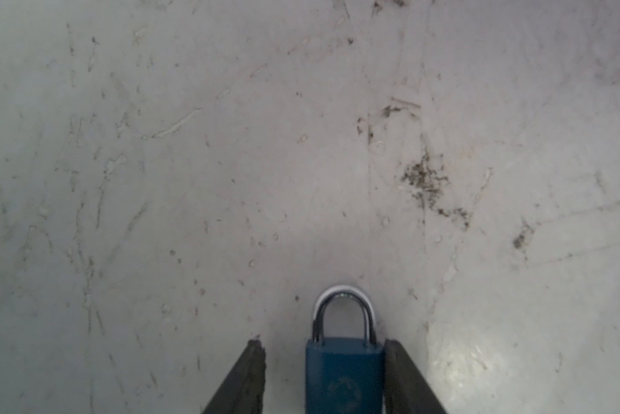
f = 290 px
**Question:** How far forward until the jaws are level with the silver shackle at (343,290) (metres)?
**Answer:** Still 0.014 m.

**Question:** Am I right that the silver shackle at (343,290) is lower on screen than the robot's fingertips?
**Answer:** No.

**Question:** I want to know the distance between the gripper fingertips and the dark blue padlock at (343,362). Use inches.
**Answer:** approx 0.3 in

